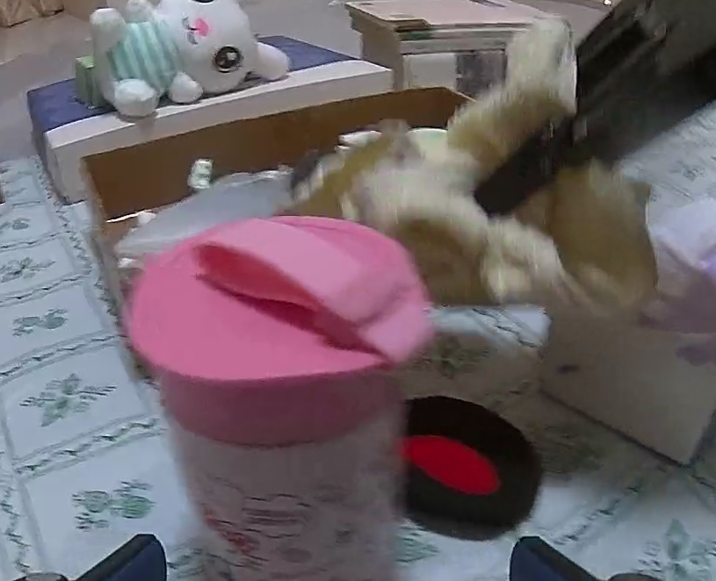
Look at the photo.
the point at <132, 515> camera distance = 28cm
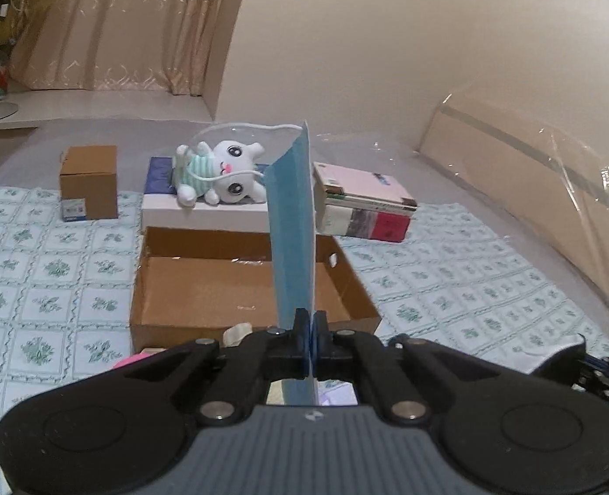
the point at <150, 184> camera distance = 62cm
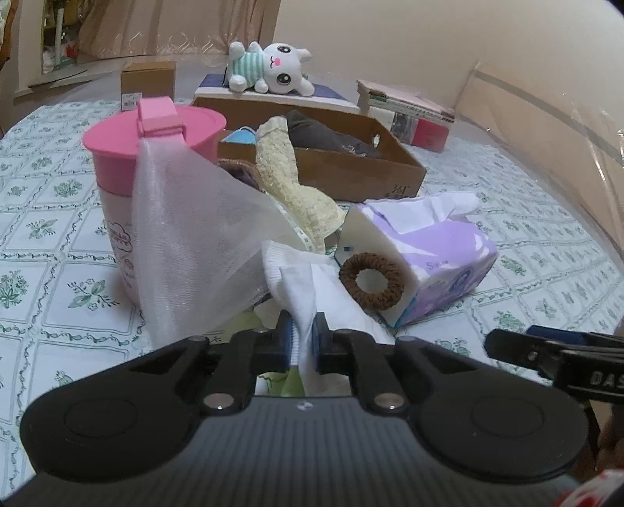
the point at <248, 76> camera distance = 51cm
